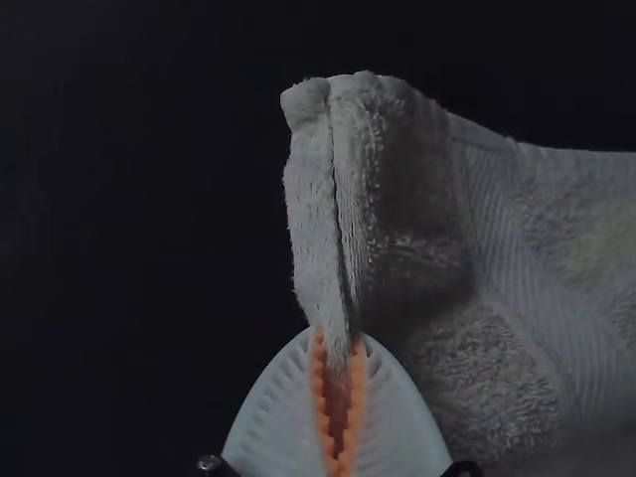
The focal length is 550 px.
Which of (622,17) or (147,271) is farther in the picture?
(622,17)

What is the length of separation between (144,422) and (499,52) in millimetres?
227

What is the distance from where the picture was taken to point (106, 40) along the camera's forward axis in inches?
9.30

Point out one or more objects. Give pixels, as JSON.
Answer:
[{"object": "towel", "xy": [427, 229]}]

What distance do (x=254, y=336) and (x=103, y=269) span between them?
0.067 meters

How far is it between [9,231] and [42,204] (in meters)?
0.021

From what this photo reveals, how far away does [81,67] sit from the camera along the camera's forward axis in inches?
9.07

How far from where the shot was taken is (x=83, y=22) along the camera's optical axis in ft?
0.791

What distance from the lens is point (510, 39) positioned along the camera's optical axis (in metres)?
0.247

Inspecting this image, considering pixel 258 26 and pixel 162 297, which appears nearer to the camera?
pixel 162 297

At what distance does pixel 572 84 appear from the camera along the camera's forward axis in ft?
0.787

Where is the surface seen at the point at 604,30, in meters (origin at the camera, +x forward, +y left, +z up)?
(0.258, -0.151, 0.126)

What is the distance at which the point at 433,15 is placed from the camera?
0.249 meters

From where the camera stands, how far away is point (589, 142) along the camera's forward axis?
22.8cm

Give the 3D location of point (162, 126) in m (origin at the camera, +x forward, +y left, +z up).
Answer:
(0.220, 0.077, 0.052)

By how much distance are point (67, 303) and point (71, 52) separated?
0.134 metres

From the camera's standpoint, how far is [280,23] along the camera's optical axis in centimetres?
24.2
